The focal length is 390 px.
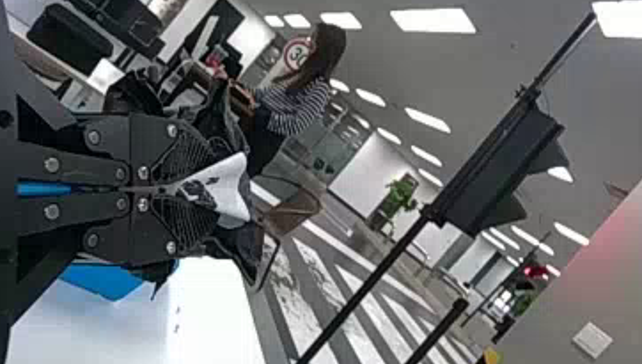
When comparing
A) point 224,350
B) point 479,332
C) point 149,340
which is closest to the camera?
point 149,340

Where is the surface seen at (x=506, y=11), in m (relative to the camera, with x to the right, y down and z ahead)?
(1.486, -1.365, 3.010)

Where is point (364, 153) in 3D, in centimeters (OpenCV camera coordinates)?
(70.9, -45.6, 619.9)

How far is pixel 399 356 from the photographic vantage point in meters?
3.605

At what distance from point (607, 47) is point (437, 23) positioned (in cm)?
159.3

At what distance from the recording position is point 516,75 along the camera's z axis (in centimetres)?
363.4

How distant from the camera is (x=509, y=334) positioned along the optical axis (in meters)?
2.039

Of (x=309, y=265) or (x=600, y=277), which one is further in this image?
(x=309, y=265)

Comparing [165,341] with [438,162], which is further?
[438,162]

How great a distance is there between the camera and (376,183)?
20.416ft

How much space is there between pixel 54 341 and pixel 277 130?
5.757ft

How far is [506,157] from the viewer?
1.883 meters

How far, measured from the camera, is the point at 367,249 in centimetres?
619.3

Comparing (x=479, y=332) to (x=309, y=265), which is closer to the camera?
(x=309, y=265)

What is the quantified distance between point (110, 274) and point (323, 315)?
291.8 cm

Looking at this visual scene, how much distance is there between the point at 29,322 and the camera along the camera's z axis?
354 mm

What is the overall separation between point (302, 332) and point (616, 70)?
2775 millimetres

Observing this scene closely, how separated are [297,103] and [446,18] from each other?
2.222 m

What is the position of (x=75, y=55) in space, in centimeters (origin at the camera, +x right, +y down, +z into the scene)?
(-87.0, -44.8, 140.6)

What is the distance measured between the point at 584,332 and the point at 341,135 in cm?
468.2

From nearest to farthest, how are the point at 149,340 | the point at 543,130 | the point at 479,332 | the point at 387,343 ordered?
the point at 149,340 → the point at 543,130 → the point at 387,343 → the point at 479,332

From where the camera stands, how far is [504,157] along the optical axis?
6.197 feet

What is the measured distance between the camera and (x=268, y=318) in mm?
2459
